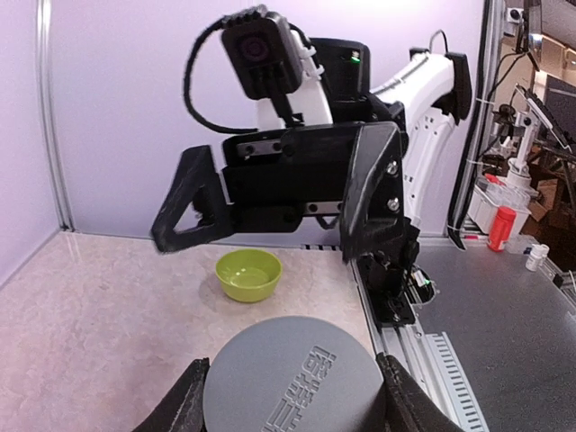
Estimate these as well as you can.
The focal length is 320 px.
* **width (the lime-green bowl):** 11 cm
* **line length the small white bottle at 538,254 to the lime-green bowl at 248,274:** 68 cm
